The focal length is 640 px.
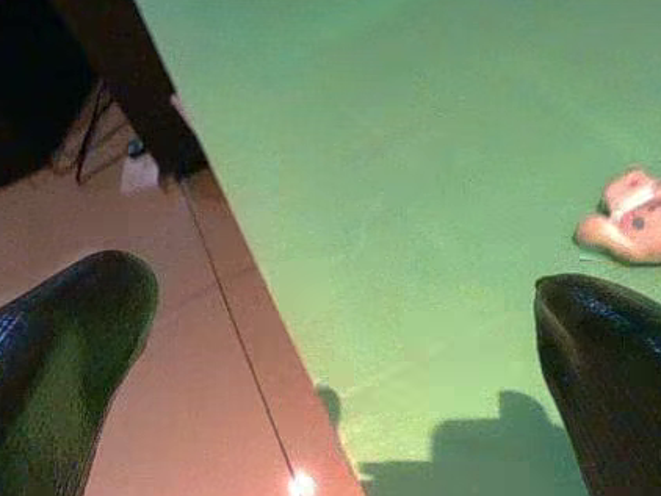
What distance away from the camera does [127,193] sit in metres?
1.134

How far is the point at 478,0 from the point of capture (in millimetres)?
390

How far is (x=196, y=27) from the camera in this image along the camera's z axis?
1.439 feet

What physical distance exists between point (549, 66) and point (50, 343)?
0.323 meters

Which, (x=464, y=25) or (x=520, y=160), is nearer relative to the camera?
(x=520, y=160)

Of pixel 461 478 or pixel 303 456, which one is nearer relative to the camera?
pixel 461 478

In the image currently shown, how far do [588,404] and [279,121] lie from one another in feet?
0.956

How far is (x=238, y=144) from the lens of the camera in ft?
1.156

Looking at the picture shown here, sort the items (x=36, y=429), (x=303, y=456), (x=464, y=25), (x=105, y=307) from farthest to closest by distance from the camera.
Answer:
(x=303, y=456) > (x=464, y=25) > (x=105, y=307) > (x=36, y=429)

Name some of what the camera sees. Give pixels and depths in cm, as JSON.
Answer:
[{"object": "small pale pink charm", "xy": [647, 212], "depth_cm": 25.2}]

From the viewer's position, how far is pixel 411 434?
0.237m

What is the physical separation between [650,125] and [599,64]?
0.050 meters

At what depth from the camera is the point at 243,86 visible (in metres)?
0.384

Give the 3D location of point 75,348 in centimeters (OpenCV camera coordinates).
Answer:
(-3.1, 1.2, 7.7)

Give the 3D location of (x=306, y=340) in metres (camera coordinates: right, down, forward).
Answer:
(-0.010, 0.039, 0.269)

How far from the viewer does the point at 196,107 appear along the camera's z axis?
15.05 inches

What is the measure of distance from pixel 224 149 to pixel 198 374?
61.1 centimetres

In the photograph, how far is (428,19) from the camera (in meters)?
0.388
